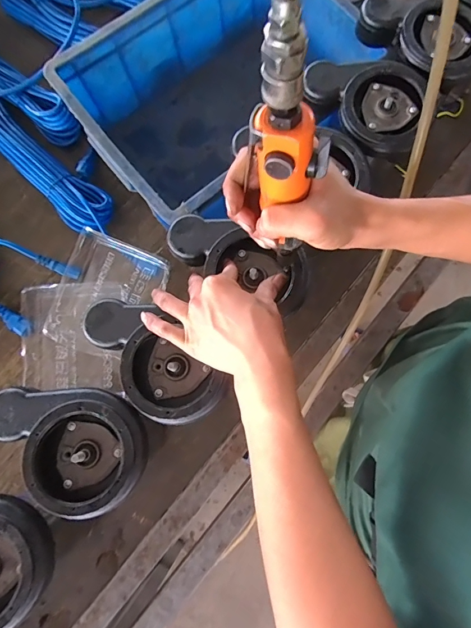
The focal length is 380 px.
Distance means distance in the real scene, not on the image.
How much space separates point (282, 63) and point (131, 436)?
35.4cm

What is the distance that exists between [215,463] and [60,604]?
0.28 m

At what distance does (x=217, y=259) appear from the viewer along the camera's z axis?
0.42 meters

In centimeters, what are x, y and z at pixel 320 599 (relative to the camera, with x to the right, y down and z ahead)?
(5.2, 17.1, 22.1)

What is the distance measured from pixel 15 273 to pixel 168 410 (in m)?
0.42

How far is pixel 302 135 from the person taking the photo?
22.5 cm

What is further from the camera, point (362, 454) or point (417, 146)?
point (362, 454)

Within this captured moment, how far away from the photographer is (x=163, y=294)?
1.322ft

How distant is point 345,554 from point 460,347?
22.0 centimetres

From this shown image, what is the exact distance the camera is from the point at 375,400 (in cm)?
43.5

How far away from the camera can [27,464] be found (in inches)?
15.62

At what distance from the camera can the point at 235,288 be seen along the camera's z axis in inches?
14.05

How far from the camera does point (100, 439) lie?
41.8 cm

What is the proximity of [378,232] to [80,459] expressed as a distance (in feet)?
1.17

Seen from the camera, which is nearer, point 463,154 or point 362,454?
point 362,454

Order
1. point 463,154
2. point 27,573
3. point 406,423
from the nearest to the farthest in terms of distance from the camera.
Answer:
point 406,423
point 27,573
point 463,154

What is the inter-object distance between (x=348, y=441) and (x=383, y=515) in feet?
0.55

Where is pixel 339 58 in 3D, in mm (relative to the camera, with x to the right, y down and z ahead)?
(177, -426, 621)

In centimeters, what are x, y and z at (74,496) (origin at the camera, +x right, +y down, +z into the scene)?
(-16.4, 19.0, 40.6)

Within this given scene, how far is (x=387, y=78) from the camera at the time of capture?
0.46 m

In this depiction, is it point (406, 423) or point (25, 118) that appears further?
point (25, 118)

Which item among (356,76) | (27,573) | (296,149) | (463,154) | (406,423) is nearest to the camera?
(296,149)

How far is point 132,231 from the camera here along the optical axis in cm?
64.3
